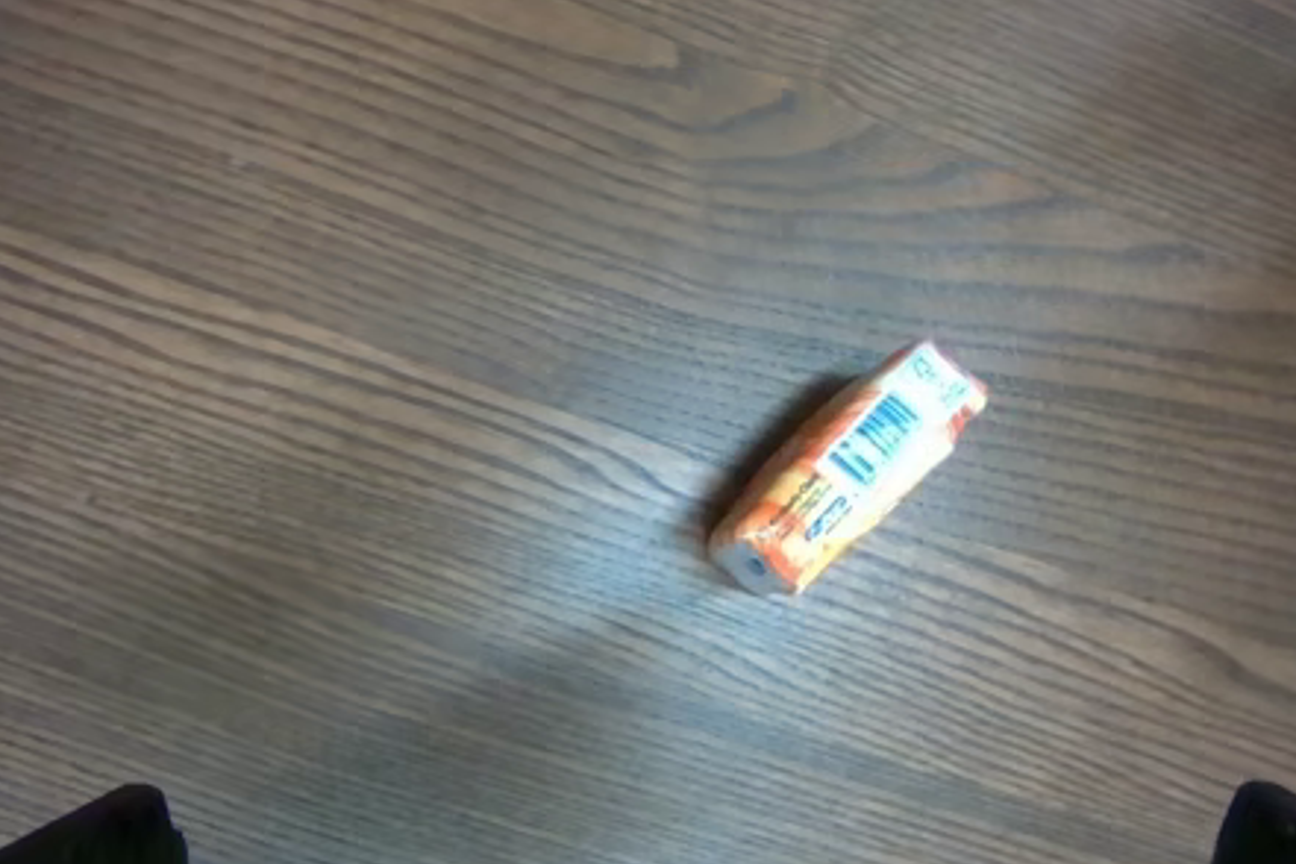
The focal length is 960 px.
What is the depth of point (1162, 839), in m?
0.303
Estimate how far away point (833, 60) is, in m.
0.307
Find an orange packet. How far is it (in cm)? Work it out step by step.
Pixel: (871, 442)
Opposite edges: (804, 427), (885, 512)
Size in the image = sqrt((885 - 804)^2 + (512 - 427)^2) = 117 px
Actual size ≈ 3.1 cm
Depth = focal length * actual size / size in the image = 960 * 3.1 / 117 = 25.4 cm
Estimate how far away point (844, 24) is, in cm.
30.8
